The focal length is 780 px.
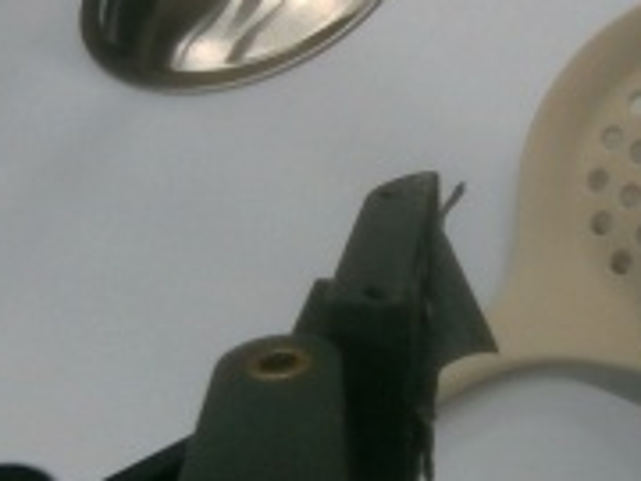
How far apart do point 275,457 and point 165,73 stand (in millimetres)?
266

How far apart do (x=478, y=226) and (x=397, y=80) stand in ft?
0.23

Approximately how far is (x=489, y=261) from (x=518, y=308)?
0.02m

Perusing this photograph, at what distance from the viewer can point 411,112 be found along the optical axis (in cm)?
26.6

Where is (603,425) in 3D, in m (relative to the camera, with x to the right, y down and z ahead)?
(0.072, 0.047, 0.191)

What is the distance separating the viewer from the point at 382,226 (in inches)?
3.62

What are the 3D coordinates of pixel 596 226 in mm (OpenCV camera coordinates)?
(76, -4, 204)

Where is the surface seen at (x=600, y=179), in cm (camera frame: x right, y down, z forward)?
(7.8, -1.7, 20.6)

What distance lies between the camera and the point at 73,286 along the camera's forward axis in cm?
27.6

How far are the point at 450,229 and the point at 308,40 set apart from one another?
4.08 inches

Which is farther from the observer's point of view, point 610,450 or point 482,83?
point 482,83

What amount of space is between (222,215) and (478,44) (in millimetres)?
108

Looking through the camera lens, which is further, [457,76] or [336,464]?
[457,76]

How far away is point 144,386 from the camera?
24.6 centimetres

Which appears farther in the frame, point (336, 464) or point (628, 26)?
point (628, 26)

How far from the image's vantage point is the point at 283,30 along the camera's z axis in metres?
0.30

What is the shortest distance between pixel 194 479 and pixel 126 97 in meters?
0.27

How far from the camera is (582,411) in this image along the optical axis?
19.5 centimetres

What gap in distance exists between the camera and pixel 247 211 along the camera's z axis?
0.27 metres

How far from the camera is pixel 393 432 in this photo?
3.10 inches

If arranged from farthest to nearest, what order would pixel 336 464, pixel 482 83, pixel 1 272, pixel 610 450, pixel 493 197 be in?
1. pixel 1 272
2. pixel 482 83
3. pixel 493 197
4. pixel 610 450
5. pixel 336 464

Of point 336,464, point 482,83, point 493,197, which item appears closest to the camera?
point 336,464

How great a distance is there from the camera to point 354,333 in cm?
7.7
